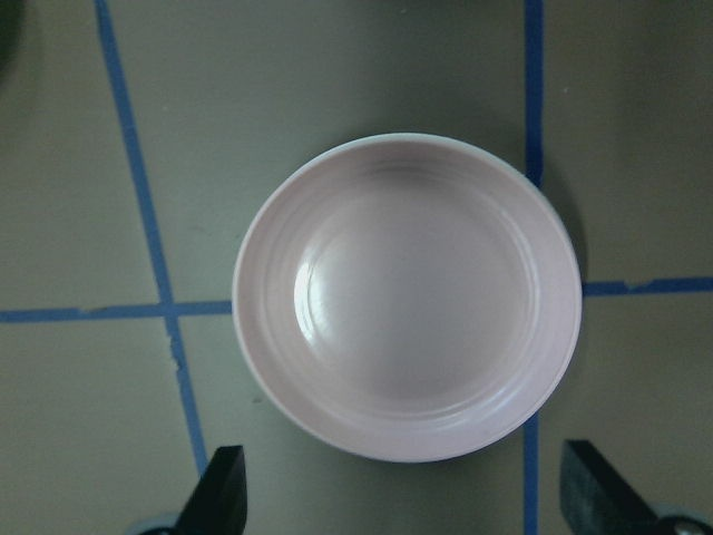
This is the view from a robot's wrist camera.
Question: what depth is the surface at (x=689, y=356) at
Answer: 331 millimeters

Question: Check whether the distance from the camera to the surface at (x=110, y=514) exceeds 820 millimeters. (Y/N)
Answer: N

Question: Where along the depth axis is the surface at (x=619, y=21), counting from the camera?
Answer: 280 millimeters

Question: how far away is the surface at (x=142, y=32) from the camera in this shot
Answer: 303 millimeters

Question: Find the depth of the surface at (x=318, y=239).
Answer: 321 millimeters

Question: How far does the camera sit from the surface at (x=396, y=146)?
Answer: 286 millimeters

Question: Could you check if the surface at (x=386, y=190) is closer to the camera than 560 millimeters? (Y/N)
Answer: Y

